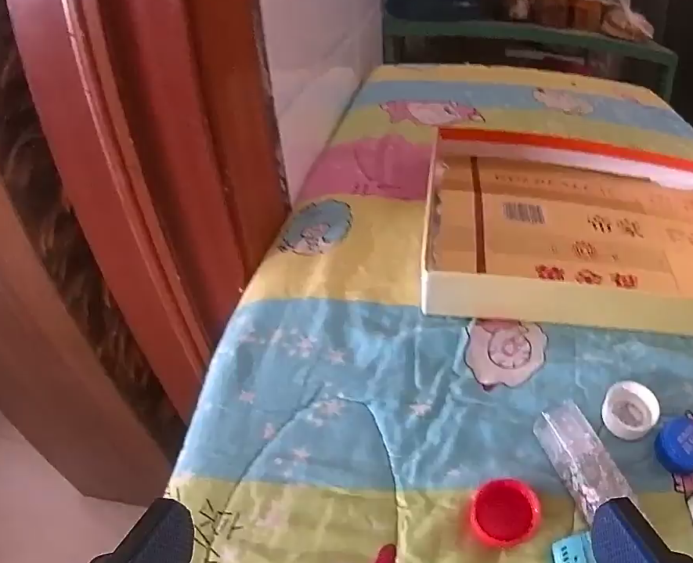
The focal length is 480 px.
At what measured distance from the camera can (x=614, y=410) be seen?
0.215 m

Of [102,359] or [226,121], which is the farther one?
[102,359]

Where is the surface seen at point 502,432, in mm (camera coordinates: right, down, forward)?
(77, 74, 221)

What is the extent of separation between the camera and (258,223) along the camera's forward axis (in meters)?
0.359

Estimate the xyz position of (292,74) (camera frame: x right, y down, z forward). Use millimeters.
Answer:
(-51, -186, 405)

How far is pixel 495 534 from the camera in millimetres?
176

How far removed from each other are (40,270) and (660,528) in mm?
501

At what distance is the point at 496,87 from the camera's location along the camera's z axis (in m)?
0.657

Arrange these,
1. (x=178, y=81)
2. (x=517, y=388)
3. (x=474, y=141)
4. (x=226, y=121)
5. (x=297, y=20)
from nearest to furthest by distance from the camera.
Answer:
1. (x=517, y=388)
2. (x=178, y=81)
3. (x=226, y=121)
4. (x=297, y=20)
5. (x=474, y=141)

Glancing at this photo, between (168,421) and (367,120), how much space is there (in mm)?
441

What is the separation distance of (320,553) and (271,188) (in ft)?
0.885

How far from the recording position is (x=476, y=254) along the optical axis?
32.9 cm

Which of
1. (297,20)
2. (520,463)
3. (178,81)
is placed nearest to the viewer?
(520,463)

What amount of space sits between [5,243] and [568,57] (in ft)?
6.896

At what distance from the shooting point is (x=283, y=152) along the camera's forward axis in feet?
1.280

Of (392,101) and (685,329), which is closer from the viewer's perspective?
(685,329)

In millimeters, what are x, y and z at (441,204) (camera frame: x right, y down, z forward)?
(74, -62, 378)

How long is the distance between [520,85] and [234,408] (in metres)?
0.645

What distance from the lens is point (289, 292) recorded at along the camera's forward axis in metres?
0.319

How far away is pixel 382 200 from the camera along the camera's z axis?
401mm

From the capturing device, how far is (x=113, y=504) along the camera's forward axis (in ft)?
2.492

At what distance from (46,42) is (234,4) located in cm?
12.6

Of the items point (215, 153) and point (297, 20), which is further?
point (297, 20)
